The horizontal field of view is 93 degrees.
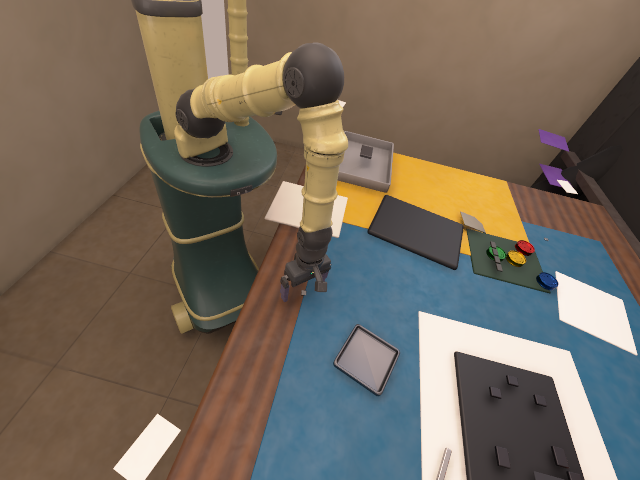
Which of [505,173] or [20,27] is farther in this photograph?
[505,173]

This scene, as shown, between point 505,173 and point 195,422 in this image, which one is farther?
point 505,173

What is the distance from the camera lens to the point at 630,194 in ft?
4.90

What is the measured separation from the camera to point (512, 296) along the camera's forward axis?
96.4 centimetres

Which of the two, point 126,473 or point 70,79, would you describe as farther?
point 70,79

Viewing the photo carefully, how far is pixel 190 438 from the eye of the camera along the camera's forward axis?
0.60 meters

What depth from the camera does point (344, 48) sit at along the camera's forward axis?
2.07m

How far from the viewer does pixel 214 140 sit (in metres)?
0.82

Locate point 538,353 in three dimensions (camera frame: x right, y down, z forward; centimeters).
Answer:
(60.3, 31.3, 83.7)

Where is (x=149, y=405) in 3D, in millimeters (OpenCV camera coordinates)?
(-693, 673, 1232)

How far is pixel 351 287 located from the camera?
2.921 feet

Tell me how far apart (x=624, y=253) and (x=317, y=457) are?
1416 mm

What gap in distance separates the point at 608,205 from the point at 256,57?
92.94 inches

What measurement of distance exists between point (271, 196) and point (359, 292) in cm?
147.1

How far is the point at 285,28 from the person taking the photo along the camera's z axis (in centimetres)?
206.1

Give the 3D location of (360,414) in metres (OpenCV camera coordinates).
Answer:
(0.089, 0.385, 0.668)

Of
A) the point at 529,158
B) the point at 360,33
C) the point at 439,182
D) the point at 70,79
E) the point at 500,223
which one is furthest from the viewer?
the point at 529,158

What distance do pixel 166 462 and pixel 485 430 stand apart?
1113mm

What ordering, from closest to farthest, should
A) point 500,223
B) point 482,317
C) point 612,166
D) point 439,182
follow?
point 482,317 < point 500,223 < point 439,182 < point 612,166

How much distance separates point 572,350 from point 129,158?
2.47 m

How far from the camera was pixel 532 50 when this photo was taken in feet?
6.15

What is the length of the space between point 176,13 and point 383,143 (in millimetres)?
972

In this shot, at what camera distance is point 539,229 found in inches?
48.10
